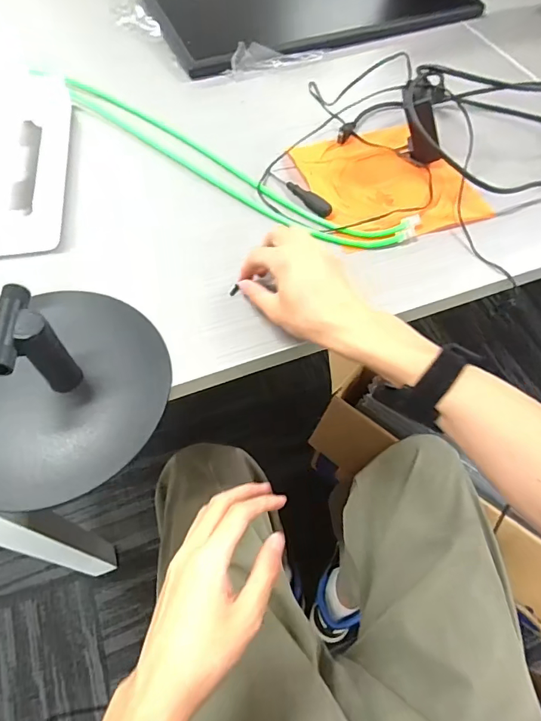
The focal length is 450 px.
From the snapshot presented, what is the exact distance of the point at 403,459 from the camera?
600mm

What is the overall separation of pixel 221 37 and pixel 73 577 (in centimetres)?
134.8

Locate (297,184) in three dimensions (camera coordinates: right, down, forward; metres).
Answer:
(0.033, -0.215, 0.550)

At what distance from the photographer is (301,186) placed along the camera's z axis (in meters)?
0.55

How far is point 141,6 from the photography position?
75.7cm

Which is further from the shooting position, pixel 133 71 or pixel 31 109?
pixel 133 71

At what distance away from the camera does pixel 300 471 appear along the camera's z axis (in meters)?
1.14

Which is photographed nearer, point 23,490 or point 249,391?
point 23,490

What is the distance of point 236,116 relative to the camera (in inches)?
24.59

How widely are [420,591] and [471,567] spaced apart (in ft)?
0.21

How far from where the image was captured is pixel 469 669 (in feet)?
1.51

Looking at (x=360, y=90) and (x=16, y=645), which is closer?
(x=360, y=90)

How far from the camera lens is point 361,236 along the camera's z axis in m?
0.51

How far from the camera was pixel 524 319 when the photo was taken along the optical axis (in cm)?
134.8

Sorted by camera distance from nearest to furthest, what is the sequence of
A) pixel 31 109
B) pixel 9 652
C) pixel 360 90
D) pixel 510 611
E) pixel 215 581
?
pixel 215 581
pixel 510 611
pixel 31 109
pixel 360 90
pixel 9 652

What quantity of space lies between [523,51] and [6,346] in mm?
912

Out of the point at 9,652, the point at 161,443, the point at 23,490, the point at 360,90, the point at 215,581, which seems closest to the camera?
the point at 215,581

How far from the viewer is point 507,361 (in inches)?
51.41

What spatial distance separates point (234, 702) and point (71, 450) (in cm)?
29.8

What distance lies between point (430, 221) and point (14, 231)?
475 mm

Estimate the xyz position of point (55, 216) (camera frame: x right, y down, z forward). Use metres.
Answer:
(-0.248, -0.167, 0.523)

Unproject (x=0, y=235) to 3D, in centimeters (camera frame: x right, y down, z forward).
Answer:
(-30.2, -14.0, 50.7)

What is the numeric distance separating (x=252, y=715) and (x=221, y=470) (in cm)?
25.0
